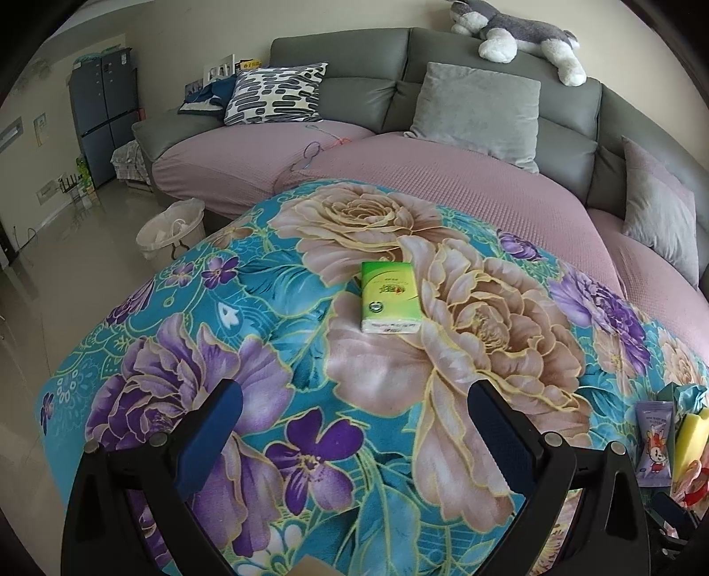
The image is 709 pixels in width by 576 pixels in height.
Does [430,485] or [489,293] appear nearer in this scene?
[430,485]

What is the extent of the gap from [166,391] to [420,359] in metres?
0.21

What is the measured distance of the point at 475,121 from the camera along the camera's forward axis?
0.59 m

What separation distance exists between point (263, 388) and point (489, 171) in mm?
617

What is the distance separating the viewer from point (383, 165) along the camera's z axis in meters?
0.50

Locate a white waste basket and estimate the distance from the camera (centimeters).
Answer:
(169, 228), 70.9 centimeters

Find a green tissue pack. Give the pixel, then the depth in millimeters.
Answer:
(387, 296), 220 millimeters

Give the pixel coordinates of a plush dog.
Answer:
[515, 31]

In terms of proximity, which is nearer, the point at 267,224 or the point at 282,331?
the point at 282,331

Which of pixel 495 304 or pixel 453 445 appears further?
pixel 495 304

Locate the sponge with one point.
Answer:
(688,441)

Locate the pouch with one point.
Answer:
(655, 439)

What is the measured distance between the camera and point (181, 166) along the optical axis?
28.59 inches

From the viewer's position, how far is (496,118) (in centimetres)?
56.9

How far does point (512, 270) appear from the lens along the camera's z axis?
28.6 centimetres

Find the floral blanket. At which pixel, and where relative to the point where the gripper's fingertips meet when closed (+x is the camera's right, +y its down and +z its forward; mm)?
(266, 355), offset (-70, 5, 77)

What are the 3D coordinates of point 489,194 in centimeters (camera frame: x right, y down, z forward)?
(25.7, -20.8, 43.6)

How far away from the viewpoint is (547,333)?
0.743 ft

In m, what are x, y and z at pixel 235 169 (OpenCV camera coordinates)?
(-0.319, -0.366, 0.623)

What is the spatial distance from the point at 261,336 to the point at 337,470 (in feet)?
0.41

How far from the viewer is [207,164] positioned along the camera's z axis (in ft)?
2.20

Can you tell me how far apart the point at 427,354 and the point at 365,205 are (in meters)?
0.24

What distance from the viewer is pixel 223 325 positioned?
221 millimetres
